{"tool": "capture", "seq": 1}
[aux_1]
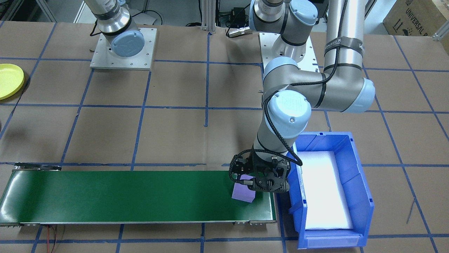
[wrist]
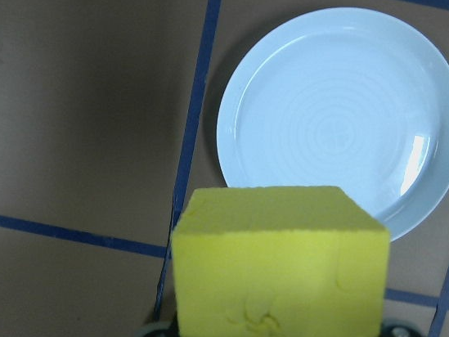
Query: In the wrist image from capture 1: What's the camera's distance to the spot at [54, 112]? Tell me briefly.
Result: Maybe 31.1 cm.
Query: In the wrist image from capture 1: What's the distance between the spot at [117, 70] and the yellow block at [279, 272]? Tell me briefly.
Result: Around 24.5 cm.
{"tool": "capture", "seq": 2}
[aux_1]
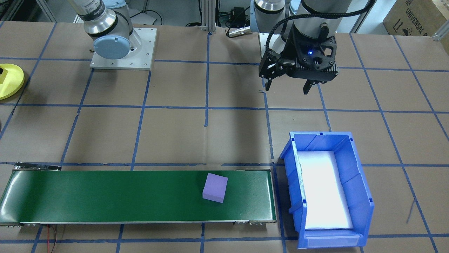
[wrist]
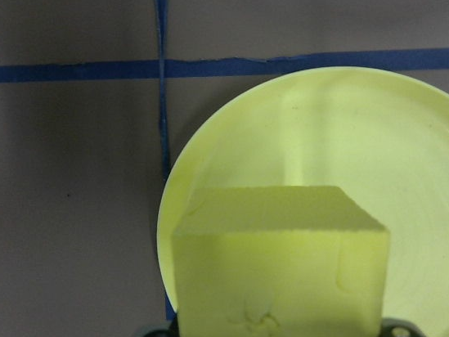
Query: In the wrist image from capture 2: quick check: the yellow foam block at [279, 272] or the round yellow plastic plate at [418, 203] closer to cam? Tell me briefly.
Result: The yellow foam block is closer.
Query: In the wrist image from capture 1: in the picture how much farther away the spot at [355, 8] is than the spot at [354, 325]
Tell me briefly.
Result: The spot at [355, 8] sits 16.8 cm further back.
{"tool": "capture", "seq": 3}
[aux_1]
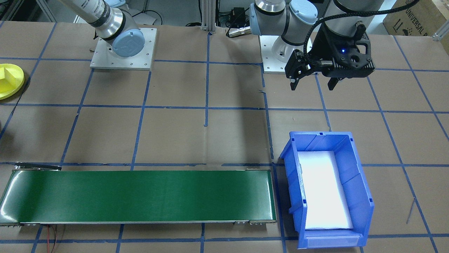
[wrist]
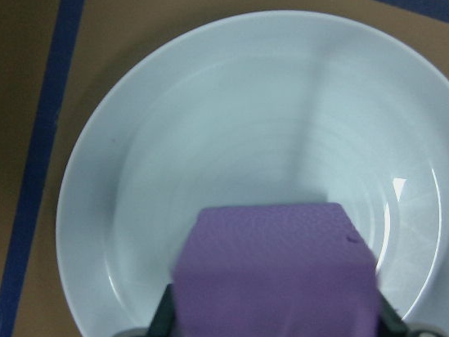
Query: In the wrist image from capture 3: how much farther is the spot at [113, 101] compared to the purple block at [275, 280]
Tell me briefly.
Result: Something like 4.4 cm.
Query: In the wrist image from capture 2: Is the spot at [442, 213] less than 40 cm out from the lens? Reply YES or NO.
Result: YES
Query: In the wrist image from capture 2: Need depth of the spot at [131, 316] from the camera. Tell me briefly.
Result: That's 25.8 cm.
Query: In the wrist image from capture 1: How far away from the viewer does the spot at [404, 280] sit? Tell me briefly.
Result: The spot at [404, 280] sits about 32.2 cm away.
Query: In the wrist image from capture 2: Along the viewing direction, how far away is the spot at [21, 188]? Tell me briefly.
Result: Looks like 25.7 cm.
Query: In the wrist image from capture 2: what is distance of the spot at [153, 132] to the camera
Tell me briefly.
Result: 22.7 cm, roughly.
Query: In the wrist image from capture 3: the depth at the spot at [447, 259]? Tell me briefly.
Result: Around 18.0 cm.
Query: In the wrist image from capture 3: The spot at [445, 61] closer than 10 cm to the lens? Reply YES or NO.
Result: NO
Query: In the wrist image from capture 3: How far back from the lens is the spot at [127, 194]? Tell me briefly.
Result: Estimated at 17.9 cm.
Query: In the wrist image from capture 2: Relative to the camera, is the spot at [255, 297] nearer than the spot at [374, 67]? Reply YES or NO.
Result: YES
